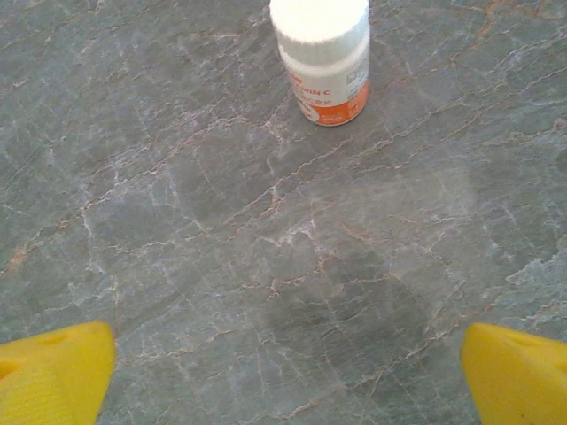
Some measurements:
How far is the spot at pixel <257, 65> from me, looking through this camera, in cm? Somewhere near 23.6 cm.
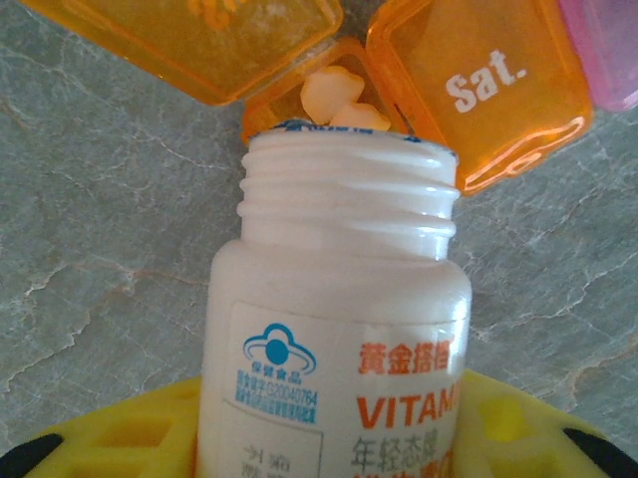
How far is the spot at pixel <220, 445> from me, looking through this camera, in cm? Somewhere near 5.9 cm.
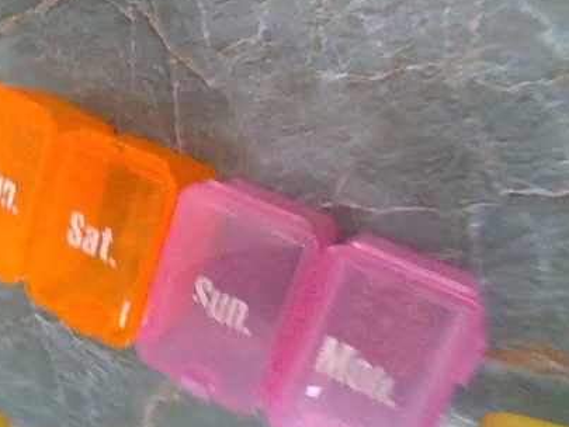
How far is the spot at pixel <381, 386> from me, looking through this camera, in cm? Somewhere near 9.3 cm.
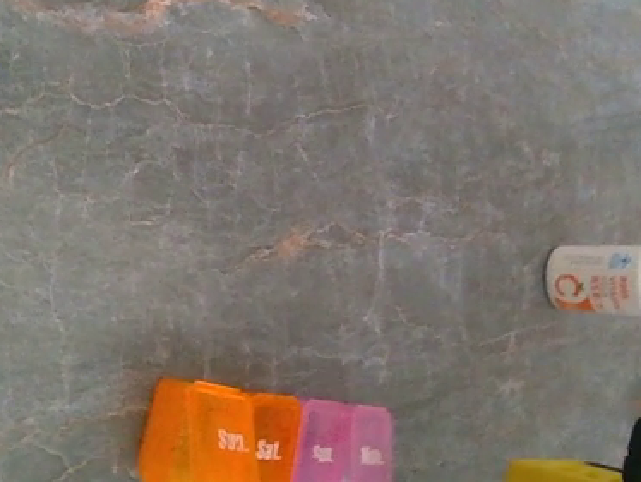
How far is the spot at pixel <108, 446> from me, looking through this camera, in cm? Somewhere near 23.4 cm.
